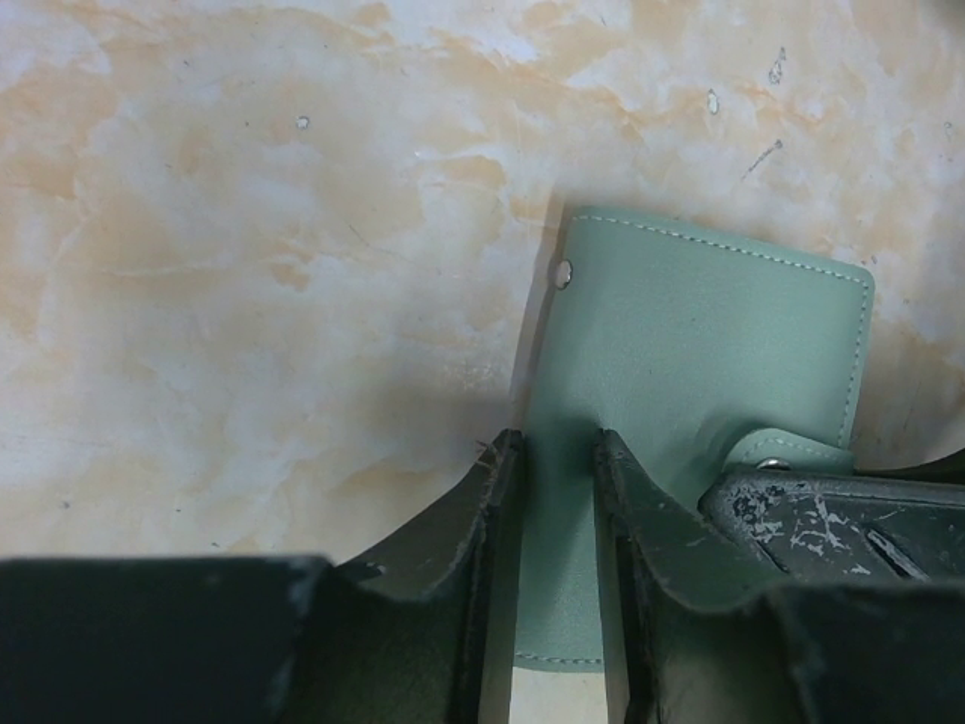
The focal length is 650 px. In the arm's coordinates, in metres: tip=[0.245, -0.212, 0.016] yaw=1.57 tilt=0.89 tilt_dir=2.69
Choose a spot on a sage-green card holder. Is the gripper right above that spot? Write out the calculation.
Sage-green card holder: pixel (707, 338)
Going straight down, the gripper lands at: (556, 446)
Offset right in the image ≈ 0.035 m
Offset up in the image ≈ 0.024 m
Image right, in the arm's axes = (cos(yaw), sin(yaw)) = (cos(1.57), sin(1.57)) = (0.001, 1.000)
Image up, in the arm's axes = (-sin(yaw), cos(yaw)) = (-1.000, 0.001)
Move = offset right × image right + offset up × image up = 0.035 × (0.001, 1.000) + 0.024 × (-1.000, 0.001) = (-0.024, 0.035) m
Goal = tip + move = (0.245, -0.212) + (-0.024, 0.035) = (0.221, -0.177) m
Distance to move = √((-0.024)² + 0.035²) = 0.042 m
Lined up (within 0.02 m)? 0.042 ≥ 0.02, so no
